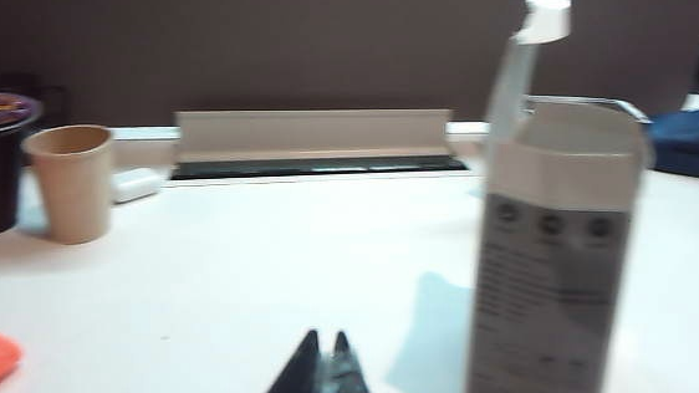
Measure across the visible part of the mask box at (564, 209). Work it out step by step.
Actual span ≈ 7.3 cm
Opposite edges: (484, 202), (632, 215)
Span in pixels = √((632 - 484)² + (215 - 202)²) = 149 px
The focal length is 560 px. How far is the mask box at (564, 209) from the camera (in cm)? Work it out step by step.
Depth = focal length · actual span / span in pixels = 560 · 7.3 / 149 = 27.4 cm
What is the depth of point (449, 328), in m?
0.44
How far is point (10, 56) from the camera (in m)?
0.70
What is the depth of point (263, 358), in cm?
39.9
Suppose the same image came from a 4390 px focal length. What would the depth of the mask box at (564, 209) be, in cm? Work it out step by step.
Depth = focal length · actual span / span in pixels = 4390 · 7.3 / 149 = 215.1 cm
